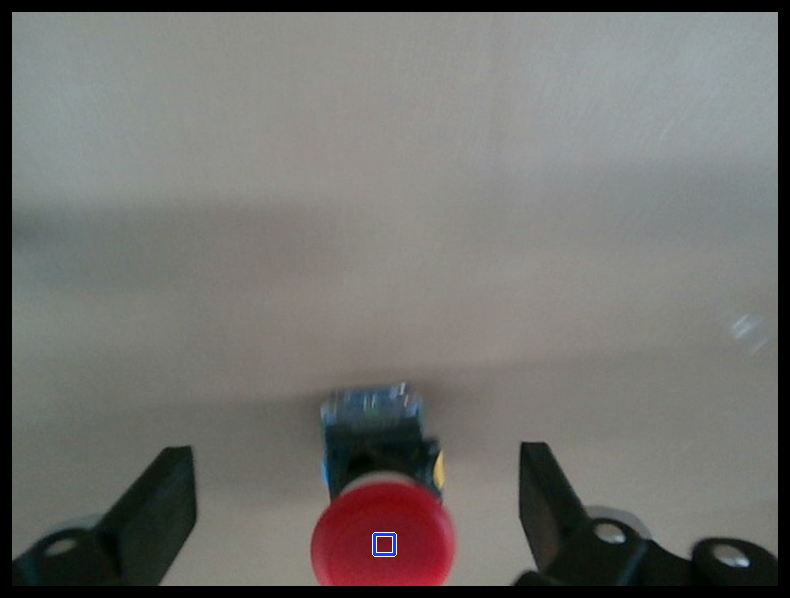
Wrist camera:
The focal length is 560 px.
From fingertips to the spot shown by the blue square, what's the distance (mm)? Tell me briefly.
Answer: Something like 26 mm.
